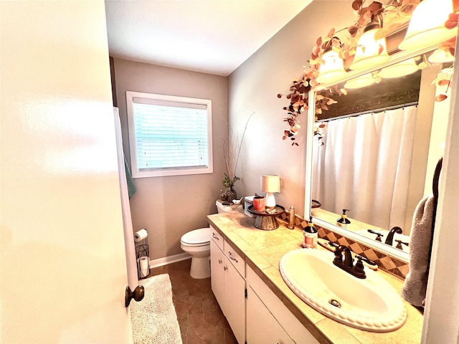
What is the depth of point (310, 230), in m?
1.194
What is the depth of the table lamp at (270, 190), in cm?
161.5
